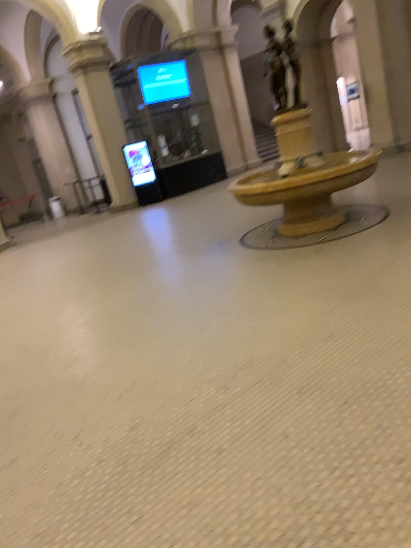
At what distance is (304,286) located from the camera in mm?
4145

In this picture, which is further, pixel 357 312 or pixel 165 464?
pixel 357 312

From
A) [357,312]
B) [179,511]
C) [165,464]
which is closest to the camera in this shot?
[179,511]

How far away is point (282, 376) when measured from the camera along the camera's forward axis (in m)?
2.78

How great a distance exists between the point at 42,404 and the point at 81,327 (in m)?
1.41

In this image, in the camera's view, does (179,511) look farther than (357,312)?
No

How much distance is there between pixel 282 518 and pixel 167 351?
1.88 m

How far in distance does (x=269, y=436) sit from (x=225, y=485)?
0.36 metres

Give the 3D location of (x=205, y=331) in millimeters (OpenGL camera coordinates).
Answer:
(9, -521, -3711)

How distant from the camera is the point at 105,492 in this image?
7.14ft

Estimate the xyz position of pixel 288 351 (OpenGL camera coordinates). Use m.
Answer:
(0.57, -0.56, -3.07)

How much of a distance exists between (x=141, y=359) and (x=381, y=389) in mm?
1795

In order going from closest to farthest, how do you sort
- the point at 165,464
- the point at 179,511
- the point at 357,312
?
the point at 179,511 → the point at 165,464 → the point at 357,312

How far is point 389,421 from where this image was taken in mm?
2160

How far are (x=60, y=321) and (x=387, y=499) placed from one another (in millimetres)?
3900

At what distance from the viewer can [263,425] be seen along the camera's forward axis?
7.75ft

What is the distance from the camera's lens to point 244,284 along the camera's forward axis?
181 inches

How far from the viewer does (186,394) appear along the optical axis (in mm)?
2857

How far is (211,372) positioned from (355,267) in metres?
2.01

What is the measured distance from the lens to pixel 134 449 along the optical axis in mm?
2436

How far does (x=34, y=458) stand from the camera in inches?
103

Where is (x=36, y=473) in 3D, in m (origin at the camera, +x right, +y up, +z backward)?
(-0.91, -1.11, -2.46)
